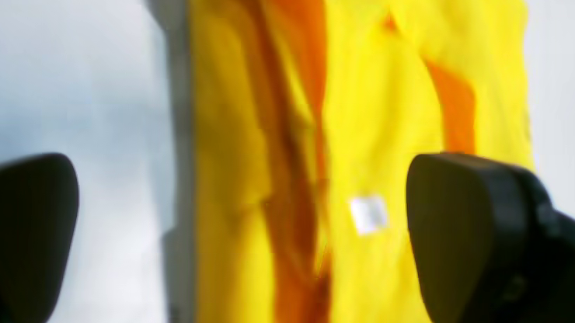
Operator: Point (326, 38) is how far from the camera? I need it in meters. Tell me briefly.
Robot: I'd say 0.138 m.
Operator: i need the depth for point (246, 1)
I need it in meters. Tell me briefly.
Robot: It's about 0.145 m away.
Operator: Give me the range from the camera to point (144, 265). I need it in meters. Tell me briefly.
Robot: The depth is 0.144 m.
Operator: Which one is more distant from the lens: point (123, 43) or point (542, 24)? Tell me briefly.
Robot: Farther: point (542, 24)
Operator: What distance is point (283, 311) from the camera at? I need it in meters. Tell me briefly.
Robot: About 0.140 m.
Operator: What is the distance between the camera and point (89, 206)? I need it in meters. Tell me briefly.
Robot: Approximately 0.134 m.
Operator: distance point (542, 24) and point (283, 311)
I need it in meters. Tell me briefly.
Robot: About 0.348 m apart.
